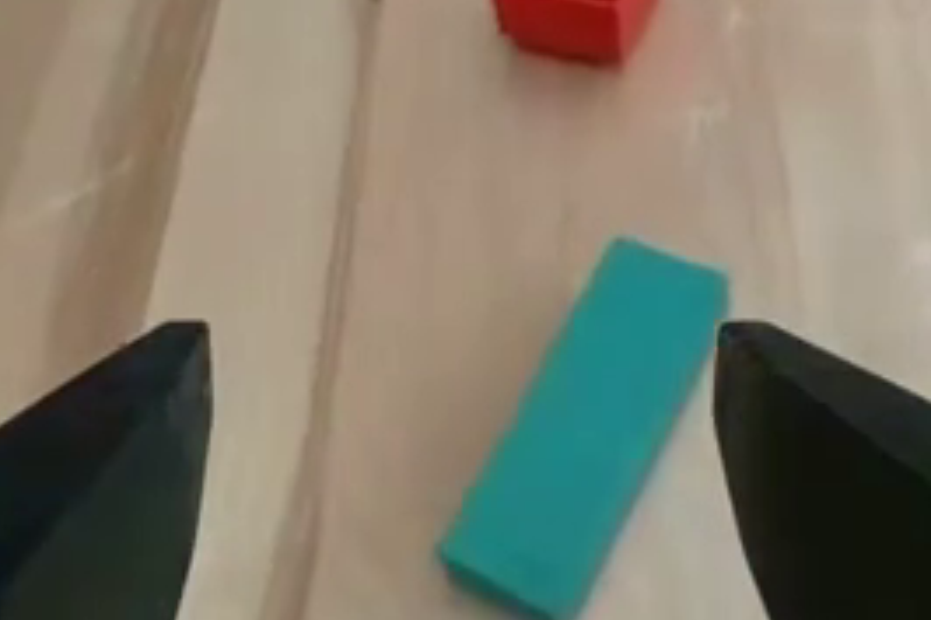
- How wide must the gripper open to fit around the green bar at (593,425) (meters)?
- ~0.025 m
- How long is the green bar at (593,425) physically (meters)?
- ~0.073 m
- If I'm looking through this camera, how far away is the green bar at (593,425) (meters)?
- ~0.204 m
